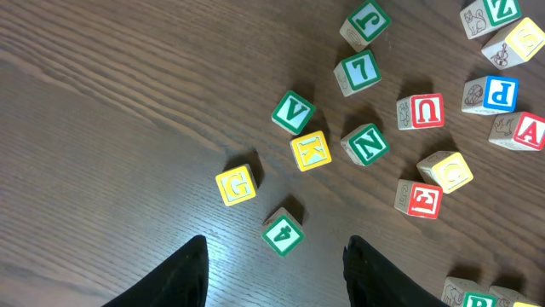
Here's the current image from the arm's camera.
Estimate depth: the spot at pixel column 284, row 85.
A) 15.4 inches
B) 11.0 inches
B)
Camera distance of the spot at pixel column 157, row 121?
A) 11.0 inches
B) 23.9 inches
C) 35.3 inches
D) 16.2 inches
A)
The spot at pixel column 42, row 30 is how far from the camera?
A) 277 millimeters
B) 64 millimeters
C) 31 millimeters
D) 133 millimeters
A)
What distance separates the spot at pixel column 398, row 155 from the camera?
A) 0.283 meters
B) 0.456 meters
A)
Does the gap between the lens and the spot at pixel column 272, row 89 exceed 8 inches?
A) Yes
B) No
A)
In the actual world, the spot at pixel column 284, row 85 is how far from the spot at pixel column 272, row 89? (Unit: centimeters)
1.3 centimeters.
